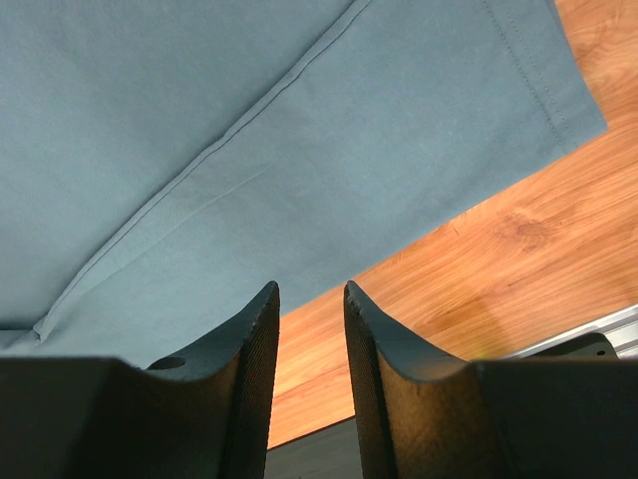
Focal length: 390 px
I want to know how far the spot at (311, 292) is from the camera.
298 mm

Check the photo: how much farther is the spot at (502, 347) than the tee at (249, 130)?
97 mm

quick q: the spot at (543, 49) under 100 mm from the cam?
no

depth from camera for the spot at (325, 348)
333 mm

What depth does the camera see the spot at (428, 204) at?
255 mm

